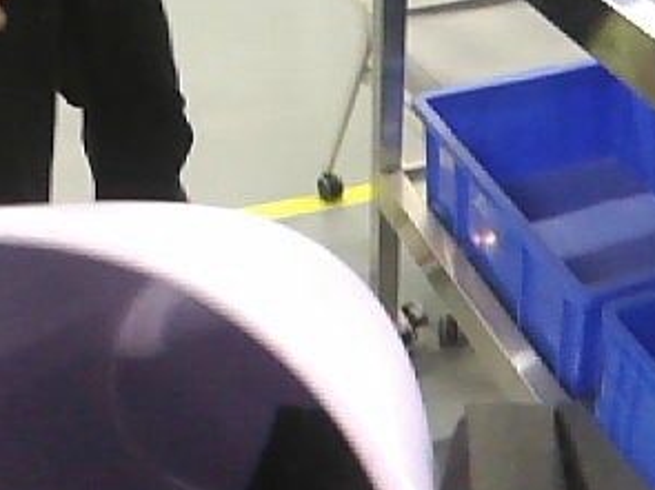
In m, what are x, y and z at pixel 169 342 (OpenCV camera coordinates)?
(-0.026, 0.016, 0.186)

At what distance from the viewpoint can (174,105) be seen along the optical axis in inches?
62.91

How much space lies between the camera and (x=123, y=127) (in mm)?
1565

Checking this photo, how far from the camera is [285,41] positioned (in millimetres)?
2946

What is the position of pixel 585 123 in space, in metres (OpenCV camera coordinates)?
(0.378, -0.179, 1.582)

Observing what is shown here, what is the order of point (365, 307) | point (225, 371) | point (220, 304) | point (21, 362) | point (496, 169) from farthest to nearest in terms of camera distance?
point (496, 169) > point (225, 371) > point (21, 362) > point (365, 307) > point (220, 304)

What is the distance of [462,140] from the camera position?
152.8cm

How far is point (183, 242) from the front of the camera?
0.364 feet

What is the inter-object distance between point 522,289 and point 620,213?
1.014 feet

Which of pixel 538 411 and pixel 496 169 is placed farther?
pixel 496 169

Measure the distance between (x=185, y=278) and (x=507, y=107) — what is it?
4.791ft

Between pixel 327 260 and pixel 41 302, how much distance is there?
0.042m

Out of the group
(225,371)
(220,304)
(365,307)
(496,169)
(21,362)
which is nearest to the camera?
(220,304)

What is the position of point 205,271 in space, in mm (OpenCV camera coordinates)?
(-12, 2, 106)

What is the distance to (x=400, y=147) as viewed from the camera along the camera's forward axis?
1558mm

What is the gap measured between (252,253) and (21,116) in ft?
4.025

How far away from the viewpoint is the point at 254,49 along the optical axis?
9.497 feet

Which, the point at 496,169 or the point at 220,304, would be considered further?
the point at 496,169

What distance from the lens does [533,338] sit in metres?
1.283

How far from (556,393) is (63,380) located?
109.3 cm

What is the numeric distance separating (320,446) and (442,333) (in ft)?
5.846

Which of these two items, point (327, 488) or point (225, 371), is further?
point (225, 371)

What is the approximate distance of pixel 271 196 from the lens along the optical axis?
2.308 metres
